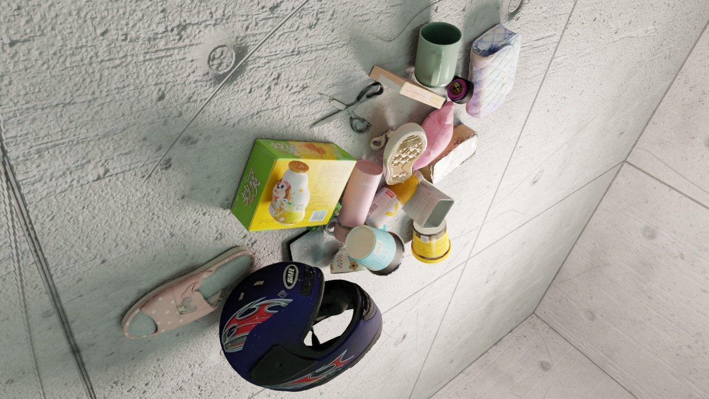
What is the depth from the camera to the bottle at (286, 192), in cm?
85.6
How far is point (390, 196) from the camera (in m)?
1.200
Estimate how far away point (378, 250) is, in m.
1.092
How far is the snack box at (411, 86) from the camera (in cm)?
100.4
